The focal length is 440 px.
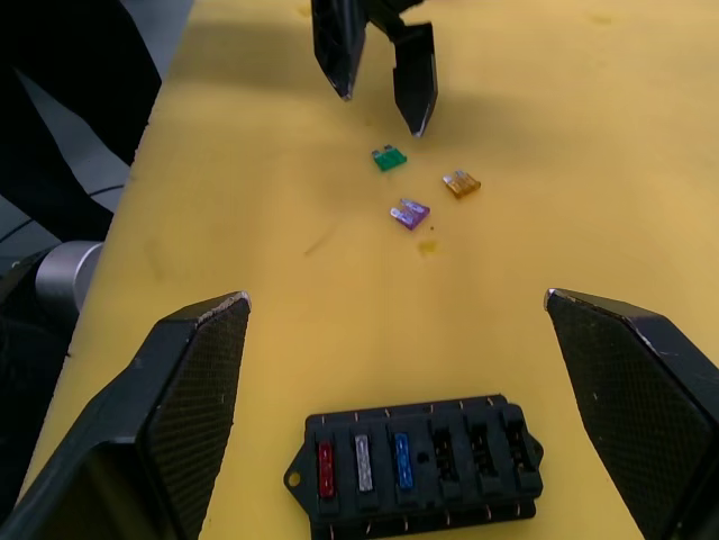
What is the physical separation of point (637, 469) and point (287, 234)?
0.206 m

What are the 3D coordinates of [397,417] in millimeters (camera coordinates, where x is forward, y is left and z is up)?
(180, -14, -61)

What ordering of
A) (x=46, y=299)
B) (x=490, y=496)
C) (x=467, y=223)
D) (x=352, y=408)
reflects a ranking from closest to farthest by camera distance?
(x=490, y=496), (x=352, y=408), (x=467, y=223), (x=46, y=299)

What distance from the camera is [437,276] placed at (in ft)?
0.789

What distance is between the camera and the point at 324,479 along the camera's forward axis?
0.533 ft

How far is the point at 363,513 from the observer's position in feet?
0.524

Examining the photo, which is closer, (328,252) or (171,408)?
(171,408)

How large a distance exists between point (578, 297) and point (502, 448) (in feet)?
0.341

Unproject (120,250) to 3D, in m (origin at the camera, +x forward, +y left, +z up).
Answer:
(0.243, 0.136, 0.011)

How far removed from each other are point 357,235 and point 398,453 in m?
0.125

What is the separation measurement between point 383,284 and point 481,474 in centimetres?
10.4

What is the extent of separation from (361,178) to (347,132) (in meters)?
0.040

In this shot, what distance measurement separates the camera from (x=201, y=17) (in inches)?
13.90

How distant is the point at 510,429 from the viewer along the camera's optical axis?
0.177 metres

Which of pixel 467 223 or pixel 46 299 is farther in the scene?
pixel 46 299

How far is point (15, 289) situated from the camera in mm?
365

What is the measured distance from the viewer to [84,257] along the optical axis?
38.8 cm

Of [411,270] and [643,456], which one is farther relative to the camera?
[411,270]

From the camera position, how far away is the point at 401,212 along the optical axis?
10.18 inches

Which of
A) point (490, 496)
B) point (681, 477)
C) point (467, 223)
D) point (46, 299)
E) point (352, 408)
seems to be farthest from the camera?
point (46, 299)

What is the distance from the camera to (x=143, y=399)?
60 mm

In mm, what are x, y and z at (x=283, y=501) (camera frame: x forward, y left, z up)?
(186, 34, -100)

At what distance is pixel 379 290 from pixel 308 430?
8.4 cm
